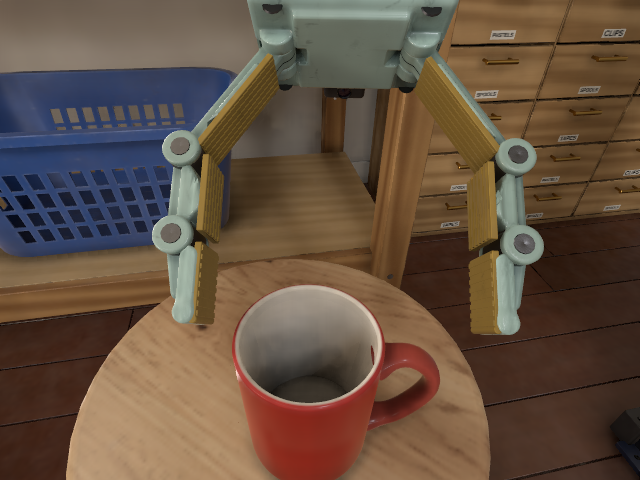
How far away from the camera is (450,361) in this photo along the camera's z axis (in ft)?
0.991

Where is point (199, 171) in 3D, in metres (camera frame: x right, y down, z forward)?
(-0.071, -0.040, 0.226)

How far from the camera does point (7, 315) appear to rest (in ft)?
2.345

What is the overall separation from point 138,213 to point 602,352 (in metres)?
1.098

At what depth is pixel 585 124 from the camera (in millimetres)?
1048

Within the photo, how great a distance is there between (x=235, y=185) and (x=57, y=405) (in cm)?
60.5

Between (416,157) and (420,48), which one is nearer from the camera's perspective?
(420,48)

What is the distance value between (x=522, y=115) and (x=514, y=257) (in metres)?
0.963

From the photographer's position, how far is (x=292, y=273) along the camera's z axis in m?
0.379

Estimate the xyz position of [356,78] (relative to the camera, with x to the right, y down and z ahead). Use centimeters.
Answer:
(2.5, -11.1, 26.4)

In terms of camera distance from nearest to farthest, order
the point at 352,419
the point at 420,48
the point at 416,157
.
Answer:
the point at 352,419 → the point at 420,48 → the point at 416,157

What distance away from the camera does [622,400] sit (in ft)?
2.506

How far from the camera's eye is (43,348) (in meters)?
0.833

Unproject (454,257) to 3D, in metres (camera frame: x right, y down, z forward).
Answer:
(0.388, 0.051, 1.105)

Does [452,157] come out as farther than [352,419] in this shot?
Yes

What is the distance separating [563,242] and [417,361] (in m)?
1.192

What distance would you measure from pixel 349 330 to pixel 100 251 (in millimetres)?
722

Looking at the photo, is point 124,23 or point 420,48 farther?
point 124,23

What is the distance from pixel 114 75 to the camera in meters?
0.876

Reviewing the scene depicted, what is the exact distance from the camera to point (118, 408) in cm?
26.7

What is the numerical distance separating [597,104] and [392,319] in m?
1.049

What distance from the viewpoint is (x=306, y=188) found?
1.004 metres

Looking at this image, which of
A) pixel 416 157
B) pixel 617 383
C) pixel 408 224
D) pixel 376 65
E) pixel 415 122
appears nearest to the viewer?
pixel 376 65
